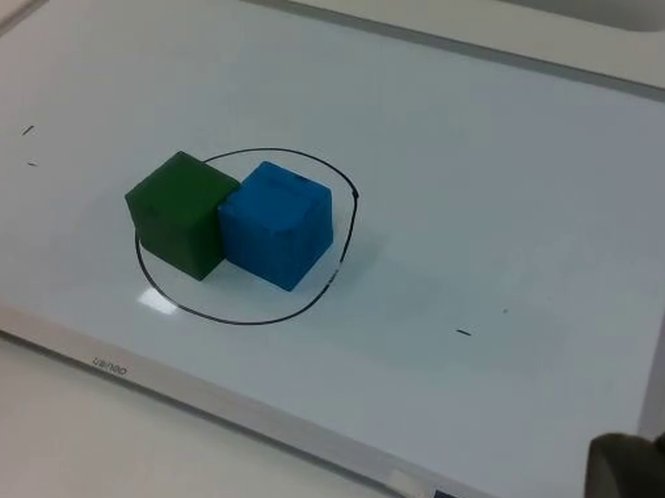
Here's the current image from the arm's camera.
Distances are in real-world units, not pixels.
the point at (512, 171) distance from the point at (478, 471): 232 mm
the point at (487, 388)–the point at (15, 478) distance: 253 mm
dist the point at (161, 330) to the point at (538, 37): 409 mm
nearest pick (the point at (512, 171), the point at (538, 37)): the point at (512, 171)
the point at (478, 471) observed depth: 403 mm
